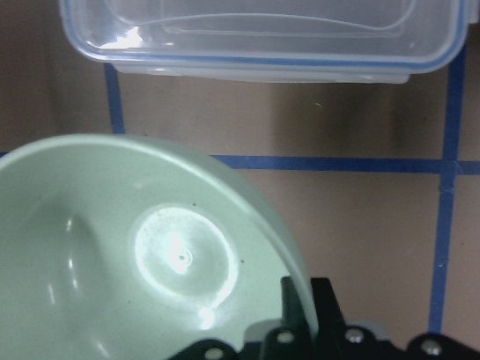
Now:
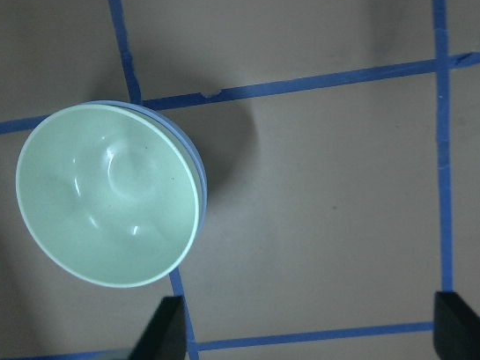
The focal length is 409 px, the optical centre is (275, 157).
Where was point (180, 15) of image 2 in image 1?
out of view
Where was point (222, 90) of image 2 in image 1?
out of view
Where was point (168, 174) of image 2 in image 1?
out of view
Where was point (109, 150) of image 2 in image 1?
out of view
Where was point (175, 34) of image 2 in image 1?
out of view
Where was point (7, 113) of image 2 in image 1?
out of view
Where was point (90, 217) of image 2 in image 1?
out of view
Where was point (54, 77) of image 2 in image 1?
out of view
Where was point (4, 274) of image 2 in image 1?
out of view
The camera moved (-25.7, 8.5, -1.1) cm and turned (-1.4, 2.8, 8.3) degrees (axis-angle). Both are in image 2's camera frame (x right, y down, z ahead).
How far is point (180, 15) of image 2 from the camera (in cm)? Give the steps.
Same point in image 1: out of view, so can't triangulate
Estimated depth ≈ 31.2 cm
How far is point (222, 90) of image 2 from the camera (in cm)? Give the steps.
Same point in image 1: out of view, so can't triangulate
Estimated depth ≈ 32.6 cm
